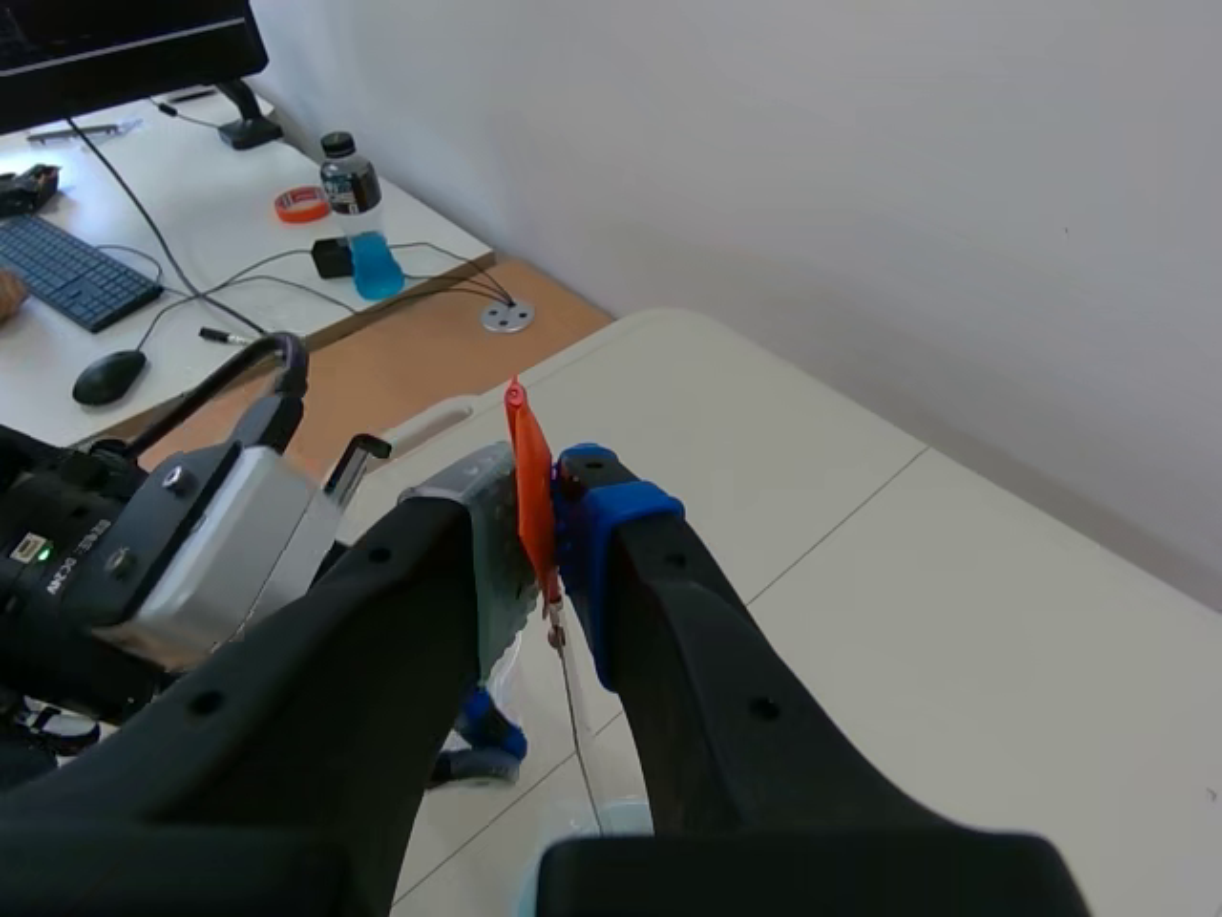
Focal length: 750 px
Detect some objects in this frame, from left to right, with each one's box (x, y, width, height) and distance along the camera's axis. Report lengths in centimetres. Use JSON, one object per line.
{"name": "black keyboard", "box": [0, 216, 164, 116], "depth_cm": 111.0}
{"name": "black computer mouse", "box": [73, 350, 76, 57], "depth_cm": 92.7}
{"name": "black power adapter", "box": [311, 237, 42, 42], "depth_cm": 107.8}
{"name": "plastic bottle", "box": [321, 132, 84, 170], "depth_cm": 93.8}

